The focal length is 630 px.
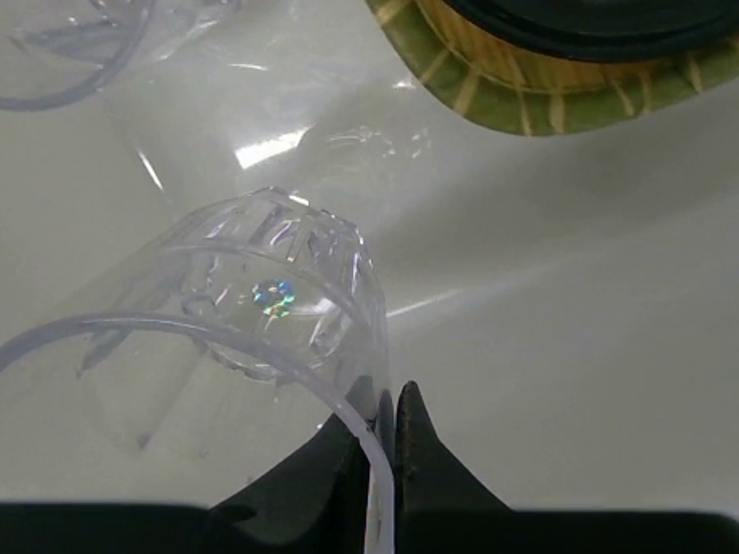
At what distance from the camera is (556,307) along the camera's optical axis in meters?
0.250

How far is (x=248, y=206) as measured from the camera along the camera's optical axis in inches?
10.14

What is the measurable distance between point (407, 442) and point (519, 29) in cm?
13.1

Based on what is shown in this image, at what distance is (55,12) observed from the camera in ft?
0.784

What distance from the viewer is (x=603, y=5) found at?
0.576ft

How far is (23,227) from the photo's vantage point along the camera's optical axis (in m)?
0.278

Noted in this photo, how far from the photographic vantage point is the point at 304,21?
227 millimetres

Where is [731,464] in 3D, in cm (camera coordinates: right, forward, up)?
(8.9, 14.5, -4.6)

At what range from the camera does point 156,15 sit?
234mm

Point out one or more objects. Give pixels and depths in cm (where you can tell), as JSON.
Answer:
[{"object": "clear cup", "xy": [219, 331]}, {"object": "tray", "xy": [540, 82], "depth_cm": 19.3}, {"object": "bin floor", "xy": [669, 299], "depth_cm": 22.3}]

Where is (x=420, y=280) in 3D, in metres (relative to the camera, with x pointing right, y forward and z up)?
(0.021, 0.260, -0.002)

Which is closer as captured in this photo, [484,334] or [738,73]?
[738,73]

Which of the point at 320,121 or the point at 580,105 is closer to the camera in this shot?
the point at 580,105

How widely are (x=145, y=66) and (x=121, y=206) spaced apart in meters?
0.057

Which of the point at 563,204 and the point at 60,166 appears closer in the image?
the point at 563,204

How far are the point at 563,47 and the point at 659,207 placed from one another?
0.083m

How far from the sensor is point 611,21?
0.576 feet

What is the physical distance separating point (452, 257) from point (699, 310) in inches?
3.69
